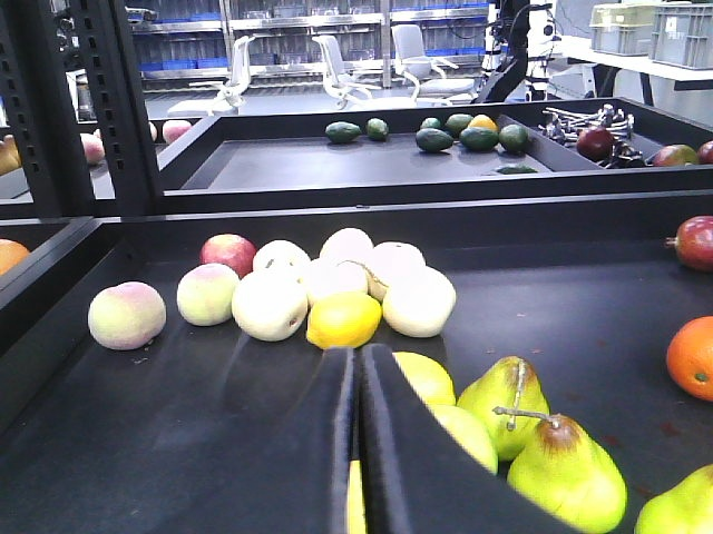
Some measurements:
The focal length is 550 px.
- camera-to-spot at pixel (x=119, y=371) distance: 2 feet.
- the spot at pixel (x=392, y=158) camera depth: 5 feet.
- the spot at pixel (x=94, y=426) vs the spot at pixel (x=587, y=115) nearer: The spot at pixel (x=94, y=426).
- distance from the spot at pixel (x=587, y=115) to the spot at pixel (x=673, y=27): 3 feet.
- the spot at pixel (x=673, y=27) or the spot at pixel (x=245, y=466) in front: The spot at pixel (x=245, y=466).
- the spot at pixel (x=448, y=144) z distance from camera: 5 feet.
- straight-line distance the spot at pixel (x=119, y=371) to the spot at pixel (x=392, y=158): 3 feet.
